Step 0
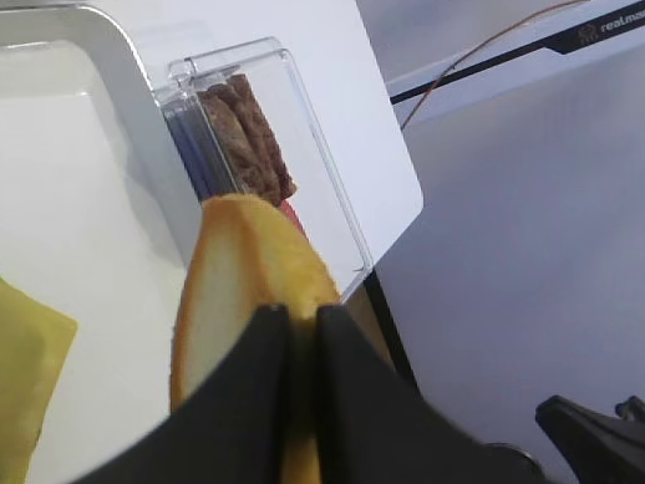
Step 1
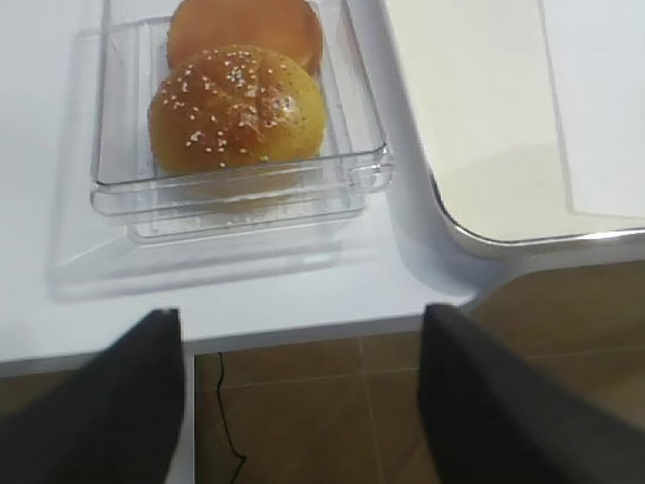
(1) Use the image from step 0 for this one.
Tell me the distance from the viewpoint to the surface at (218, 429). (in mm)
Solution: 74 mm
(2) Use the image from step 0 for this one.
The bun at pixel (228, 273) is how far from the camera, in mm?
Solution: 140 mm
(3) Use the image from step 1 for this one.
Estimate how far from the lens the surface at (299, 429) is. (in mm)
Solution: 1066 mm
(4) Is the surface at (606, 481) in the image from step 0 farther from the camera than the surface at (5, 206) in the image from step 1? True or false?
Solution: True
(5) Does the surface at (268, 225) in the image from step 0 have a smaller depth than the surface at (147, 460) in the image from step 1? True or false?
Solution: False
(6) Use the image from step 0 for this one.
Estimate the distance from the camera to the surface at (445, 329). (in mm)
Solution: 2136 mm
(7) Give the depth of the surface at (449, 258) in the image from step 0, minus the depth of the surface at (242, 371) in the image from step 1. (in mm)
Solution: 925 mm
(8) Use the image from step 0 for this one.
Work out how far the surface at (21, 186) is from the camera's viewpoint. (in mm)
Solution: 295 mm
